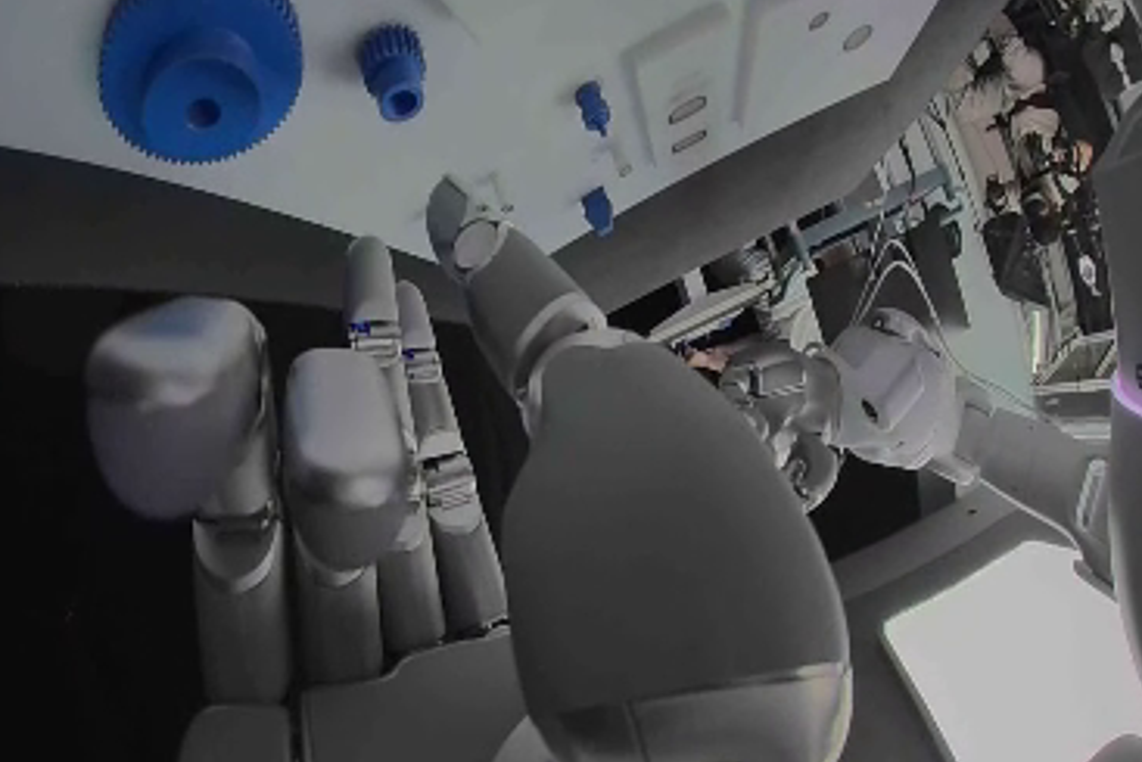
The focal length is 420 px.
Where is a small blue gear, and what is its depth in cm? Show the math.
Location: (393, 63)
Edges: (392, 26), (392, 119)
Apparent size = 119 - 26 = 93 px
True size ≈ 2.6 cm
Distance = focal length * true size / apparent size = 420 * 2.6 / 93 = 11.7 cm
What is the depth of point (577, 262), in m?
0.434
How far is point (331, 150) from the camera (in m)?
0.157
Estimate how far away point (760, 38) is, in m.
0.161
